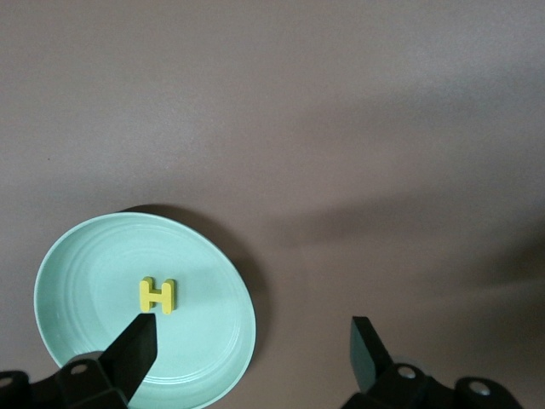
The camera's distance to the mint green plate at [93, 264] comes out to 300 mm.
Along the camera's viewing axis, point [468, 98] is 250 mm out.
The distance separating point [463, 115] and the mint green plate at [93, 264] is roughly 339 mm.
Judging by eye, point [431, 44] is 243 mm from the camera.
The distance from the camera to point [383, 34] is 244 mm.
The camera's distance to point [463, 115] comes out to 254 mm.
